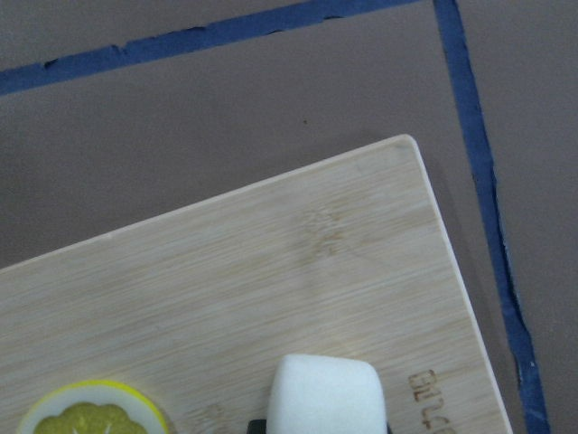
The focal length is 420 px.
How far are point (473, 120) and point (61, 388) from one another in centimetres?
19.0

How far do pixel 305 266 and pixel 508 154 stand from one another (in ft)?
0.309

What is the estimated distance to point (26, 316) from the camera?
0.518 ft

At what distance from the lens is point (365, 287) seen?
156 millimetres

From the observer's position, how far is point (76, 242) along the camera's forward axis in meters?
0.171

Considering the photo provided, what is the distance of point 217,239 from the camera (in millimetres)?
158

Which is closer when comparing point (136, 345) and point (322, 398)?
point (322, 398)

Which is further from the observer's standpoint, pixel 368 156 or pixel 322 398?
pixel 368 156

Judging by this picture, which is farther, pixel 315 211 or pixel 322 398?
pixel 315 211

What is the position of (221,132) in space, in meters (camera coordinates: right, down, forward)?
(-0.028, -0.035, 0.171)

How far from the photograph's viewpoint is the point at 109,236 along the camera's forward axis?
159 millimetres

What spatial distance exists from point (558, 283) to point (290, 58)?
141 mm

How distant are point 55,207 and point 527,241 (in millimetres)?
192

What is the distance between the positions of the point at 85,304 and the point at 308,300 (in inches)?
3.30

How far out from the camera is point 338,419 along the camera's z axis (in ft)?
0.415

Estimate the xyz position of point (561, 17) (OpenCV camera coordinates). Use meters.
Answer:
(0.111, -0.083, 0.171)

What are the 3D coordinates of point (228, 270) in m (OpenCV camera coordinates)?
(-0.023, 0.019, 0.157)

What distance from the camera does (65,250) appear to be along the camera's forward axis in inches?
6.25

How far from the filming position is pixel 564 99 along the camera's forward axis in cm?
17.0

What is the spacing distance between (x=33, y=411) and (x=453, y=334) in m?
0.158

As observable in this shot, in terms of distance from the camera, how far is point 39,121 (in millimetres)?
172
